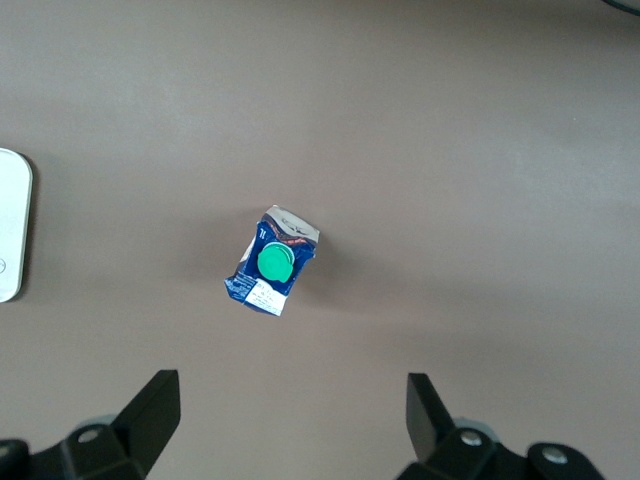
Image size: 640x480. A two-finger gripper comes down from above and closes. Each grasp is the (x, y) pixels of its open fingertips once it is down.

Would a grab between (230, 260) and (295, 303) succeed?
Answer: Yes

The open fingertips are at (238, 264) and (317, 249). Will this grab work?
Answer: No

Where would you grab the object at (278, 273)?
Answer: [[238, 251], [303, 287]]

